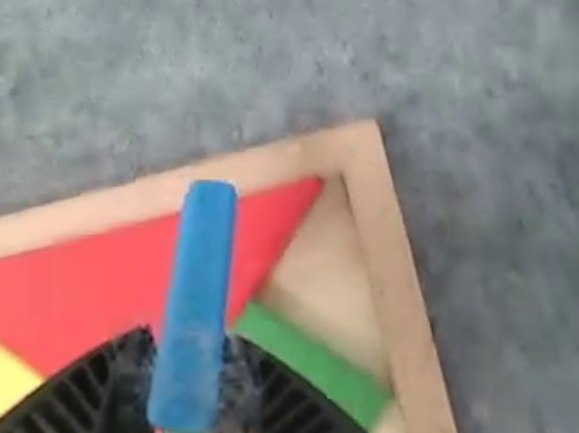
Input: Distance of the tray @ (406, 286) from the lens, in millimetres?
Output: 174mm
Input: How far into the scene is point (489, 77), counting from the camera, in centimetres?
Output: 17.8cm
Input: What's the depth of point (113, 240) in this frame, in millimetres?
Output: 182mm
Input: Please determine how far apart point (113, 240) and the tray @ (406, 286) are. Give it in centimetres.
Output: 6.8cm
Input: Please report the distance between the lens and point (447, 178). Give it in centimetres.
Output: 17.6cm
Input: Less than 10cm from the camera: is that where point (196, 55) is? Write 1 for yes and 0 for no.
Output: 0
